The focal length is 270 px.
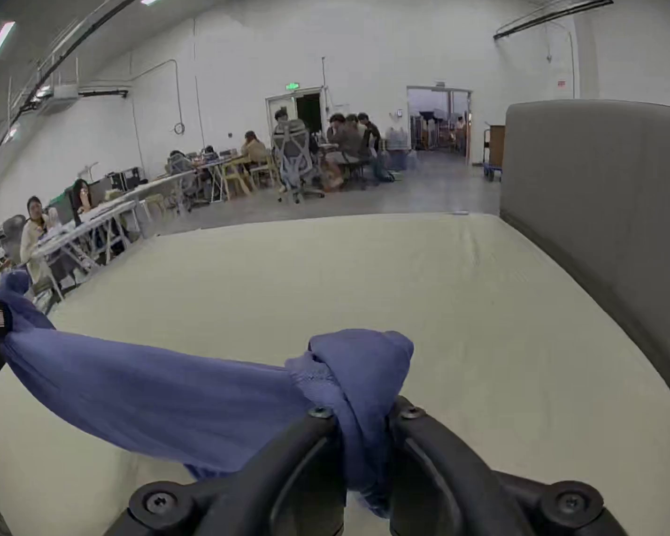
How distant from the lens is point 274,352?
486 millimetres

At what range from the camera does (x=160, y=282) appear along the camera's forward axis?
83.3cm

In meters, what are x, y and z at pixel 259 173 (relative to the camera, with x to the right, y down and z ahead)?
(-1.615, -1.989, 5.305)

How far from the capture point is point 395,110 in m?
5.798

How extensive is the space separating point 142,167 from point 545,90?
12007 mm

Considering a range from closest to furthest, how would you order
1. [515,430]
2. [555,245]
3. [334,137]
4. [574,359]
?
[515,430]
[574,359]
[555,245]
[334,137]

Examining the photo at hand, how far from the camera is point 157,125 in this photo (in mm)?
6082

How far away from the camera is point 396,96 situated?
562.4 centimetres

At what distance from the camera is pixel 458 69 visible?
5016 millimetres

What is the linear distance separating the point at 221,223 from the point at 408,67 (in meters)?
5.699

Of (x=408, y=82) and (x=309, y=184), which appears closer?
(x=309, y=184)

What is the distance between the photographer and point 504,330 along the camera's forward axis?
1.473 ft

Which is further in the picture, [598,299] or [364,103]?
[364,103]

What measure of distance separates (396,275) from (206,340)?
0.494 metres

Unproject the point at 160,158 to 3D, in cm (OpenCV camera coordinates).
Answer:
(-530.6, -330.8, 657.3)

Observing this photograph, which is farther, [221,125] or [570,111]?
[221,125]

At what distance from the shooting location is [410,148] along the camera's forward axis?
19.586 ft

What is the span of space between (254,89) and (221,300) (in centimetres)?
708.1

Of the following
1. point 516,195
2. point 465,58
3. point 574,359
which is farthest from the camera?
point 465,58

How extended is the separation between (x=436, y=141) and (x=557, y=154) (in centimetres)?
662.3

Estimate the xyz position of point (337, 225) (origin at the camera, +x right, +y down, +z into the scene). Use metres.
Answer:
(0.008, -0.174, 1.096)

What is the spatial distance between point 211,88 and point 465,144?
22.881 ft

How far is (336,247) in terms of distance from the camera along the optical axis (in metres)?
0.901
